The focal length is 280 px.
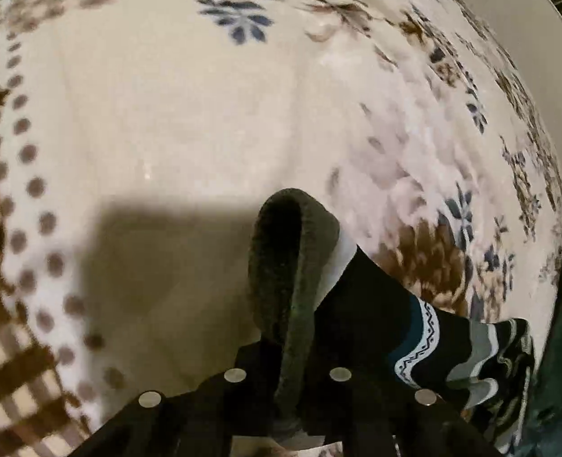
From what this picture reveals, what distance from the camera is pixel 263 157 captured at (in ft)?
0.487

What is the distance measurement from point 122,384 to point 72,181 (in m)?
0.098

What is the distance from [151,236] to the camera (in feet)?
0.382

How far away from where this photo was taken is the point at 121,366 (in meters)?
0.099

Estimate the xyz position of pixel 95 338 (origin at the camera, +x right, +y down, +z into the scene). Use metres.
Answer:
(-0.083, 0.047, 0.096)

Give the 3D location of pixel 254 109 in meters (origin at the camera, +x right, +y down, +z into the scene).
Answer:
(-0.015, -0.069, 0.151)

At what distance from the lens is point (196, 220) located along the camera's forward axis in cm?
12.7

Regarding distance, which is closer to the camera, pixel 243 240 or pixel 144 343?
pixel 144 343

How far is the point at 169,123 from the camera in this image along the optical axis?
5.05 inches

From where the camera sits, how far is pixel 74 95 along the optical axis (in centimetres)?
10.6

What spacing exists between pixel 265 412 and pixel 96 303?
0.283 ft

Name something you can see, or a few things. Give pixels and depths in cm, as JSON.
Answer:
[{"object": "blanket", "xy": [173, 113], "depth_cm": 13.0}]

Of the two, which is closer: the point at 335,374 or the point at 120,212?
the point at 335,374

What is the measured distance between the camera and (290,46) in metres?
0.174

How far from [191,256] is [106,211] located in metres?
0.046

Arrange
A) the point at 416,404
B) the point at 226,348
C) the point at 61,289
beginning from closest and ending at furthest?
the point at 416,404
the point at 61,289
the point at 226,348

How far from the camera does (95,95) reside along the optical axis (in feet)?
0.367

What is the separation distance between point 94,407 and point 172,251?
0.088 metres
